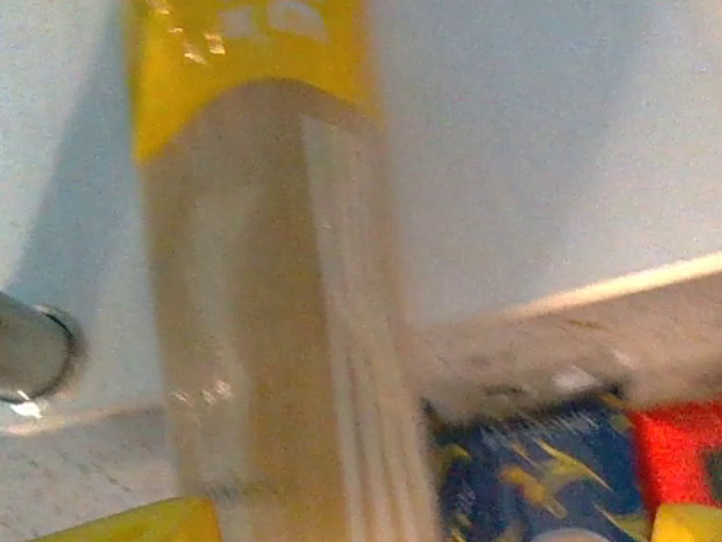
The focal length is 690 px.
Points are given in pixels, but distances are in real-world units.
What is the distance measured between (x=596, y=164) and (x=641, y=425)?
94 millimetres

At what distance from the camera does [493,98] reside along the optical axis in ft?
0.756

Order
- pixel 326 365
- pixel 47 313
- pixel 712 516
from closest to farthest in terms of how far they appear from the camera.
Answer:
pixel 712 516 → pixel 326 365 → pixel 47 313

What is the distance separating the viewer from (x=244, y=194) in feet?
0.597

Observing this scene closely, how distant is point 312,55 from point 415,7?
0.065 m

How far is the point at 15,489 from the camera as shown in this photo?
257 millimetres

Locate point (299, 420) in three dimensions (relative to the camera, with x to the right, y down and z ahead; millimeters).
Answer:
(-14, 35, 163)

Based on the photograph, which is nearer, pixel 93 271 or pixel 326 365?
pixel 326 365

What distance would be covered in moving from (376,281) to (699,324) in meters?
0.165

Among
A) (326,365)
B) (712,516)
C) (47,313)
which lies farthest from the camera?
(47,313)

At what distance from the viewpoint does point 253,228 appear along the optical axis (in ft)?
0.587

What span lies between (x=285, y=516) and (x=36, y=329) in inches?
3.29

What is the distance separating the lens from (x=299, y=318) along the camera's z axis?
0.560ft

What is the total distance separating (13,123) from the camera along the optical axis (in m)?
0.228

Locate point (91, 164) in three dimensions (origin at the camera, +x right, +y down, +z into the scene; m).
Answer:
(-0.083, -0.033, 0.224)

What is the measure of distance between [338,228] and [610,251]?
9.2 centimetres

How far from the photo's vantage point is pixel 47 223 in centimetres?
21.8

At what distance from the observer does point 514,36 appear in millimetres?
238

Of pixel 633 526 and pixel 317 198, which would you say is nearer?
pixel 317 198

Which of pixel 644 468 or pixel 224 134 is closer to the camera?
pixel 224 134

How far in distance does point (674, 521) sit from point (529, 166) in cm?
15.8

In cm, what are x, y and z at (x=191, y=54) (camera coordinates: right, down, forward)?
(-4.7, -6.0, 19.8)

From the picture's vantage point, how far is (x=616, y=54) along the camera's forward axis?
0.774 feet
